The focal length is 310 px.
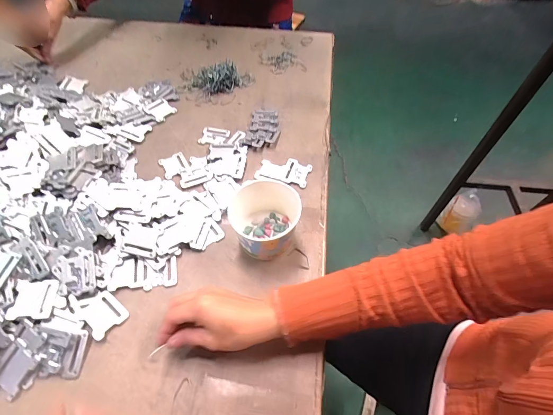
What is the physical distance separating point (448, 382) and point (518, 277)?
7.94 inches

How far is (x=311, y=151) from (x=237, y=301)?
321mm

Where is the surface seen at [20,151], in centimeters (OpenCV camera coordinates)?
(-39.0, -8.6, 47.5)

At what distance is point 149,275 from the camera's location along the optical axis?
42.4 centimetres

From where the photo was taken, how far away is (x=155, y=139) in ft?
1.904

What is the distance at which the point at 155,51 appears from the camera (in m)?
0.730

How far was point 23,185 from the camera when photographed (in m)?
0.454

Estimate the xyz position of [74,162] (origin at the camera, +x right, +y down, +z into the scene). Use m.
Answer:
(-0.305, -0.068, 0.471)

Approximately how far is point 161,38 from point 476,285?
0.836 m

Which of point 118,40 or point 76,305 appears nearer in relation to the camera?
point 76,305

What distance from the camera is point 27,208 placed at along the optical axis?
435mm

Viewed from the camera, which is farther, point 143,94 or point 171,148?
point 143,94

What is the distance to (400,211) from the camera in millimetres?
1575

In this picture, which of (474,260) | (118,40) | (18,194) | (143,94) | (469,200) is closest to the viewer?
(474,260)

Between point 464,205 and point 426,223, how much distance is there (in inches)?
6.65

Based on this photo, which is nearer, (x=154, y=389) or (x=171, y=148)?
(x=154, y=389)

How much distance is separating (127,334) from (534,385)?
0.400 m

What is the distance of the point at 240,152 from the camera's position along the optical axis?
1.806ft

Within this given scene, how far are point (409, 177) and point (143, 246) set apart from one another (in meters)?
1.525

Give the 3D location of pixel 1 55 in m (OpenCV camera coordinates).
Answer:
(-0.643, -0.355, 0.729)

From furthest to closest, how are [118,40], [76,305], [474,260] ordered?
[118,40], [76,305], [474,260]

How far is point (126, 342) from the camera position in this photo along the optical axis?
37.7 centimetres

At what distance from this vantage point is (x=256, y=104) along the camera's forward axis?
2.075 feet
